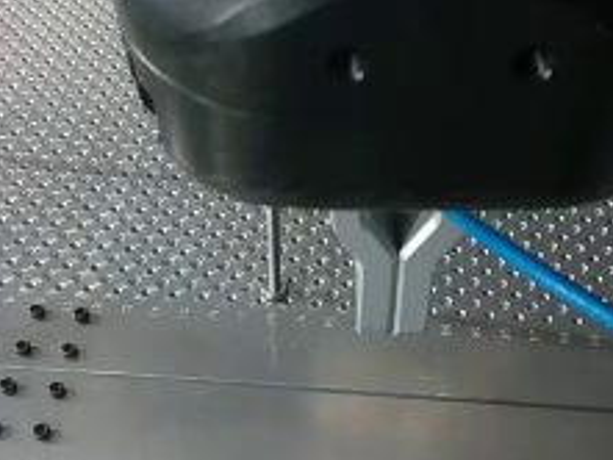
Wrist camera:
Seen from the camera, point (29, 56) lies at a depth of 78 centimetres.
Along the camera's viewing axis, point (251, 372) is 55 centimetres out.
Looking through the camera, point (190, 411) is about 53 centimetres away.
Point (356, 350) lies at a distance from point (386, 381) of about 3 centimetres.
